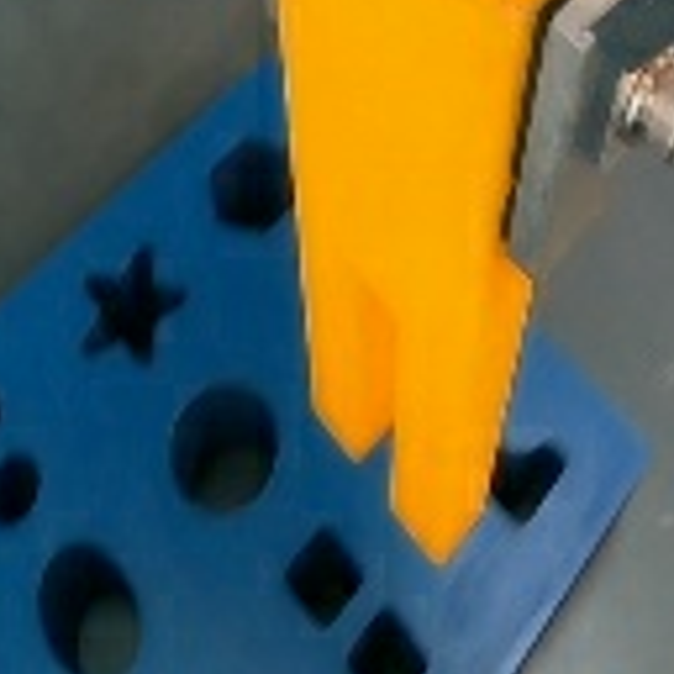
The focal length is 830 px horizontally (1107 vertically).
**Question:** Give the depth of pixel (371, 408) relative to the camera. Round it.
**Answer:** 23 cm from the camera.

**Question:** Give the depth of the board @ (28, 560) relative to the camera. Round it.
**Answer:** 31 cm from the camera.

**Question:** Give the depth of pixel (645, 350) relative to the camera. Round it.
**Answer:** 40 cm from the camera.

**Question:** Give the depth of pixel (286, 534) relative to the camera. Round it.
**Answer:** 32 cm from the camera.

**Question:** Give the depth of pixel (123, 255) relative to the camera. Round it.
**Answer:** 36 cm from the camera.

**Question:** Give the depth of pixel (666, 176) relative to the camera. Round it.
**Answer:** 43 cm from the camera.

